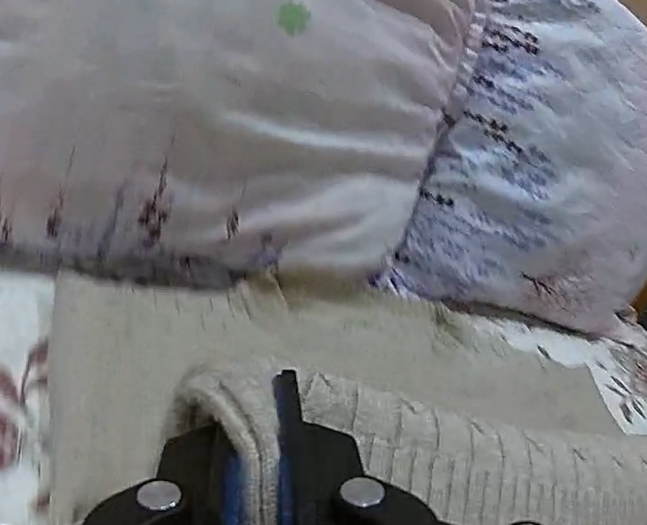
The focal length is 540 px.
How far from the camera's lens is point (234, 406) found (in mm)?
99

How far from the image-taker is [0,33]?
0.25m

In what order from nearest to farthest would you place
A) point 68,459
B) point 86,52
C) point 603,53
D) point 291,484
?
point 291,484
point 68,459
point 86,52
point 603,53

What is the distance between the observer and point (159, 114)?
304 mm

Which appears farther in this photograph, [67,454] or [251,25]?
[251,25]

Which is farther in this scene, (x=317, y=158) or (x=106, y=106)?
(x=317, y=158)

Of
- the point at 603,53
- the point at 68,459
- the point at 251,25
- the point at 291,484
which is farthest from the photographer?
the point at 603,53

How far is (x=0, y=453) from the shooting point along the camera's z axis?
0.22 metres

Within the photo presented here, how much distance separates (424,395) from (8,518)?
0.30 meters

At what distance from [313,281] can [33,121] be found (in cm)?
24.0

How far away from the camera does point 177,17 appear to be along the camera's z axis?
0.28 m

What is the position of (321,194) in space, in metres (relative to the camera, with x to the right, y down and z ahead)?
(-0.001, -0.050, 0.400)

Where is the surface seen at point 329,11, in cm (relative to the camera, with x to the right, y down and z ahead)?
(0.7, -16.6, 33.4)

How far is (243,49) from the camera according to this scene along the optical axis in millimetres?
309

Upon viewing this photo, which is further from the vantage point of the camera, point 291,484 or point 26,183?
point 26,183

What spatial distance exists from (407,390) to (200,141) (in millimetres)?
236

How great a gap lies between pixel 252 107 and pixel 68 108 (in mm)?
114

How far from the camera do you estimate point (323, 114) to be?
36.6cm

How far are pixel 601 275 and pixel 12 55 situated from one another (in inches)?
24.68

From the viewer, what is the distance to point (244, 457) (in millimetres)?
90

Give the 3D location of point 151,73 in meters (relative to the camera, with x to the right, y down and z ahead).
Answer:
(-0.098, -0.110, 0.290)

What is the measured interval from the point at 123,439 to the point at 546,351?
19.05 inches

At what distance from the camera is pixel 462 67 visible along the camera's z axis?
468 mm
